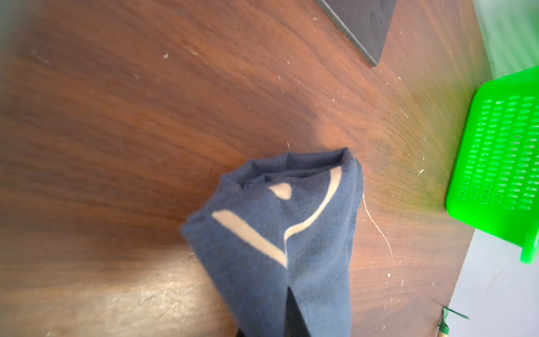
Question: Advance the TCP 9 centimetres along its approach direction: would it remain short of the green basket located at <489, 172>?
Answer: Yep

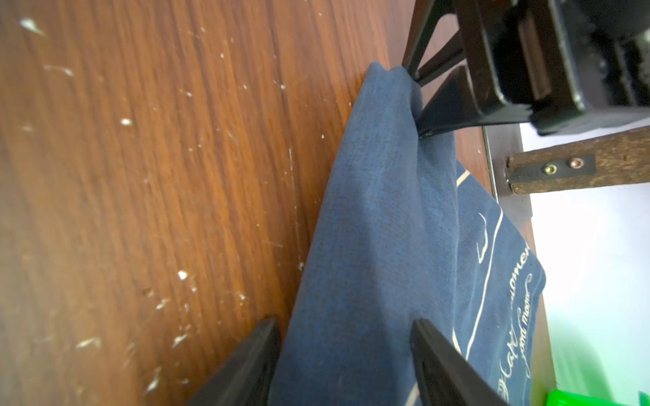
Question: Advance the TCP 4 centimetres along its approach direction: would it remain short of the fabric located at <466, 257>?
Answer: Yep

